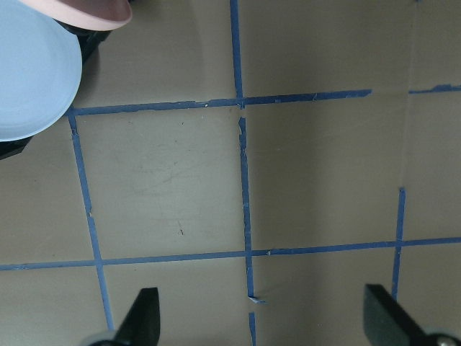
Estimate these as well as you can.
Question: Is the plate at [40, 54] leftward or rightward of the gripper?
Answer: left

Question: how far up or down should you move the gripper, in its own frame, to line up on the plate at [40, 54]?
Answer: 18.3 cm up

